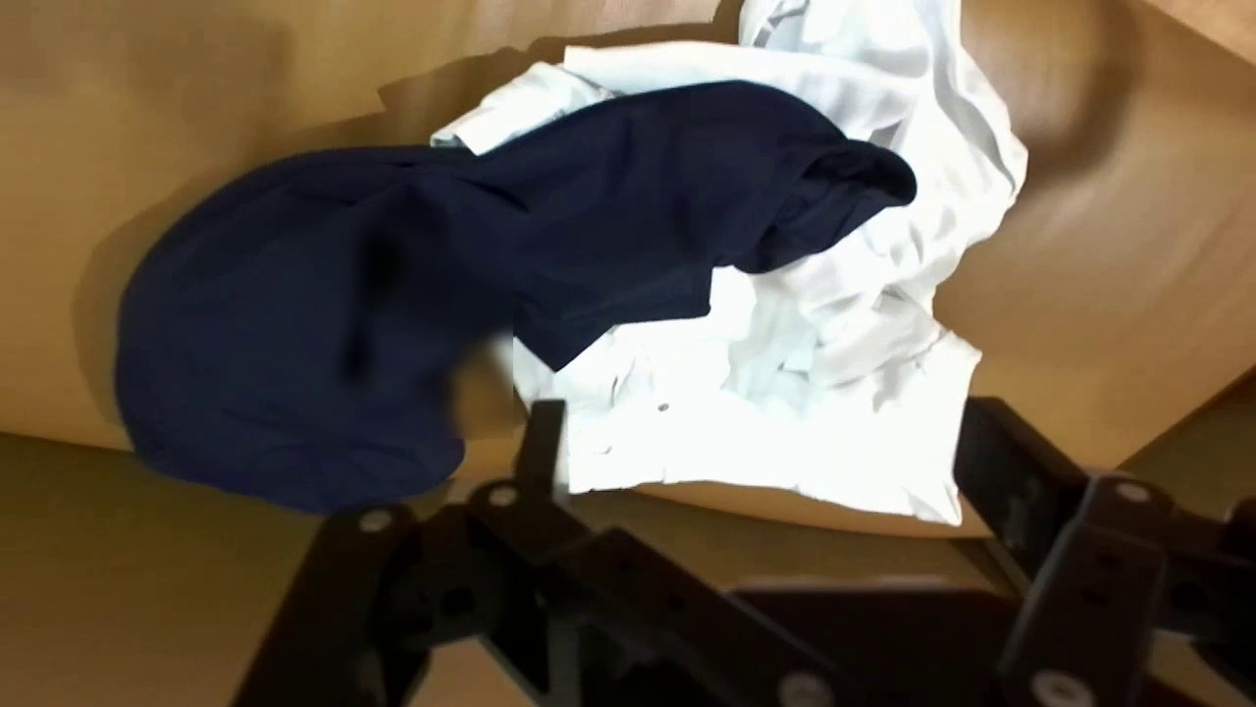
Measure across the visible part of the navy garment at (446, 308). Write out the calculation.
Physical size: about 35.8 cm
Opposite edges: (116, 370), (842, 236)
Size in pixels = sqrt((842 - 116)^2 + (370 - 236)^2) = 738 px
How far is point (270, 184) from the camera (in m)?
0.336
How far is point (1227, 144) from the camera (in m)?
0.470
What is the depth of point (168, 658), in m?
0.398
